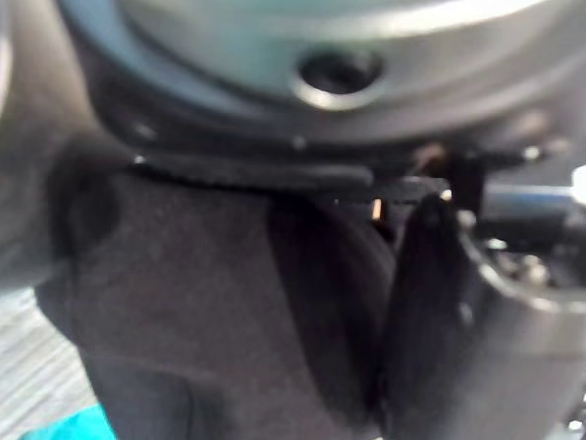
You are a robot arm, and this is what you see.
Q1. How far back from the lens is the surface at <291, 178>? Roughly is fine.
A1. It's roughly 7 cm from the lens.

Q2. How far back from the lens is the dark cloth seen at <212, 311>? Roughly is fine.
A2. It's roughly 7 cm from the lens.

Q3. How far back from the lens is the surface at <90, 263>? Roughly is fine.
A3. It's roughly 8 cm from the lens.

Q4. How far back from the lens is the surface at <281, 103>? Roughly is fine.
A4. It's roughly 5 cm from the lens.

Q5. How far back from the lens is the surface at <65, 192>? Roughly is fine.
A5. It's roughly 8 cm from the lens.

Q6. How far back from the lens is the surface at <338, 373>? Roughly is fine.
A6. It's roughly 7 cm from the lens.

